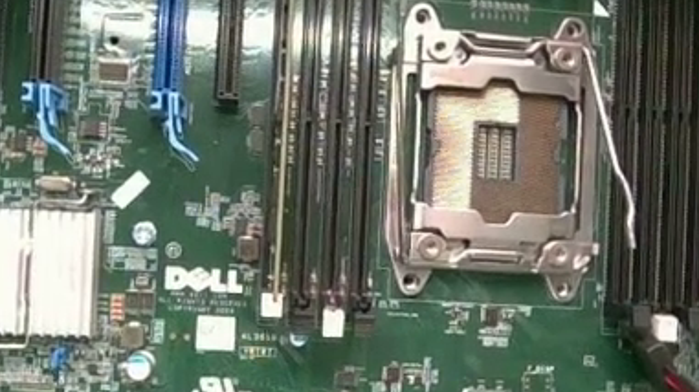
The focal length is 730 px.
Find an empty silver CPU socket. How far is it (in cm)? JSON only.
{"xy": [494, 158], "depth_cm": 25.7}
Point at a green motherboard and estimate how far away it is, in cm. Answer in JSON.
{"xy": [211, 330], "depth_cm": 24.8}
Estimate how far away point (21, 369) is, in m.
0.241
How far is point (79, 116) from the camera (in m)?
0.245
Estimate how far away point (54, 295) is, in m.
0.234
